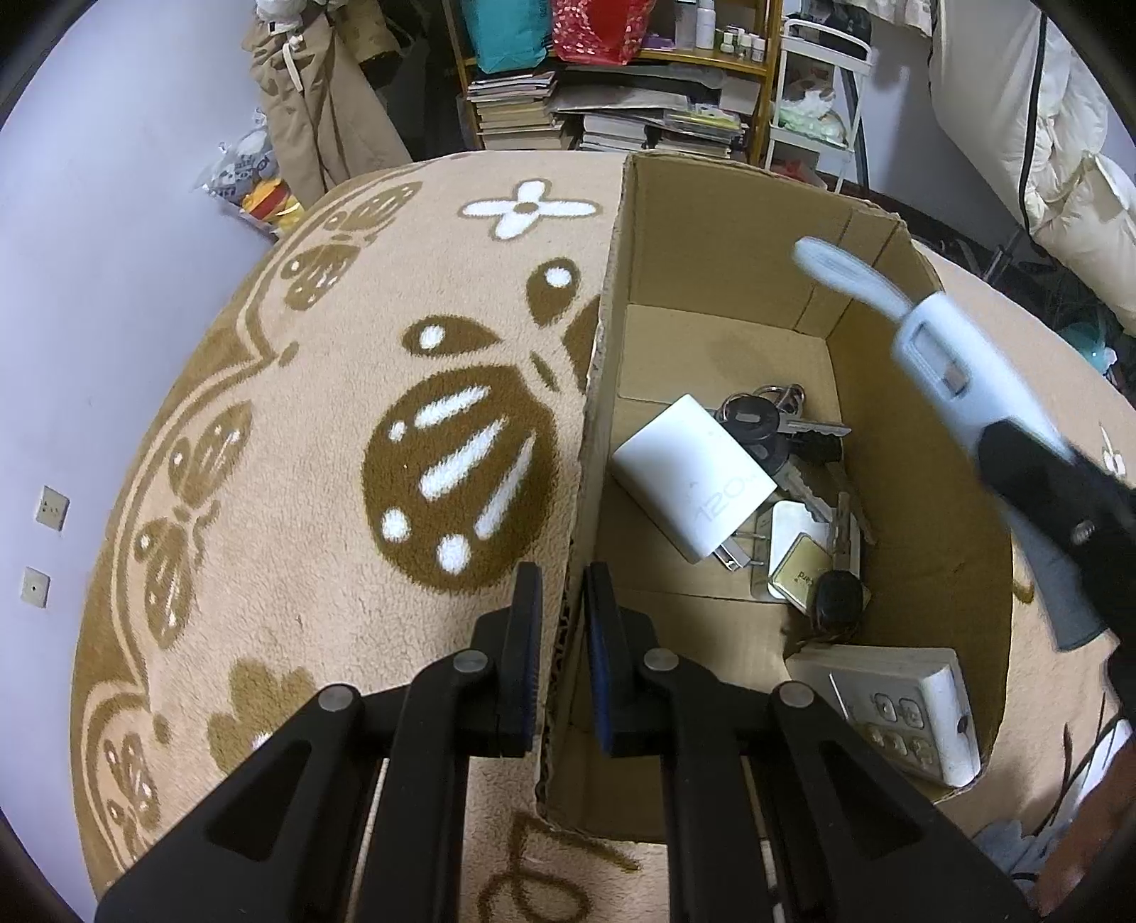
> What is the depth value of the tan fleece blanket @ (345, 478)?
Roughly 22 centimetres from the viewpoint.
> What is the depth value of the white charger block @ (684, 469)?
Roughly 18 centimetres from the viewpoint.
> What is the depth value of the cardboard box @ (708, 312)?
Roughly 25 centimetres from the viewpoint.
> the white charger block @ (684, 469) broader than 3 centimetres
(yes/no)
Yes
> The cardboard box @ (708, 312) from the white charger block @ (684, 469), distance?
Roughly 12 centimetres.
